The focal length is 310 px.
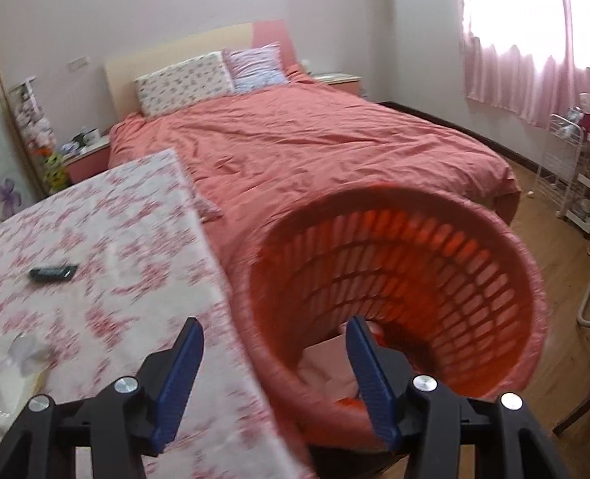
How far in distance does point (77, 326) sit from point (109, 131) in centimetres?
240.7

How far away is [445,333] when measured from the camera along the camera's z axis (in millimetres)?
380

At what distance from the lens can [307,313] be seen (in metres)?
0.402

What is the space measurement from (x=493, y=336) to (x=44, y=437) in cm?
34.8

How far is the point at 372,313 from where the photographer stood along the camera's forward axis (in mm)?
462

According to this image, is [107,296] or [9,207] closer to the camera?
[107,296]

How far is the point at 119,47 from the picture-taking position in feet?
5.872

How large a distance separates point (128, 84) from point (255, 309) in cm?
239.4

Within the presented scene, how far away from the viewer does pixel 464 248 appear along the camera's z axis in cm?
32.4

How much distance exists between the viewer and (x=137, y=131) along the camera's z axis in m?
1.760

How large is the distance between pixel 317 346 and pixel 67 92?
8.571 ft

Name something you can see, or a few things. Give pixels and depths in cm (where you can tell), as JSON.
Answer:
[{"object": "orange mesh basket", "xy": [404, 273]}, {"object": "pink cover", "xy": [303, 152], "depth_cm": 109.2}, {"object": "wire rack", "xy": [582, 171]}, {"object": "wooden floor", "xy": [546, 222]}]

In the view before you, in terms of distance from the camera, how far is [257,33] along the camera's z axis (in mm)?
2133

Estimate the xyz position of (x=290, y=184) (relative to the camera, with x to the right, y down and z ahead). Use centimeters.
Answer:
(-1.1, -15.5, 87.2)

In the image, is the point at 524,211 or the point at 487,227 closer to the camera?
the point at 487,227

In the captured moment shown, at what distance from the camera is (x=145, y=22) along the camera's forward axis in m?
1.773

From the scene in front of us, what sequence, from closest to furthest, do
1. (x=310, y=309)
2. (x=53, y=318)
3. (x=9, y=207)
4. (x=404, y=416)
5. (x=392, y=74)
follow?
(x=404, y=416) < (x=53, y=318) < (x=310, y=309) < (x=9, y=207) < (x=392, y=74)

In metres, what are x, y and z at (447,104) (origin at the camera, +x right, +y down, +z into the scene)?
(1.398, -1.233, 2.416)
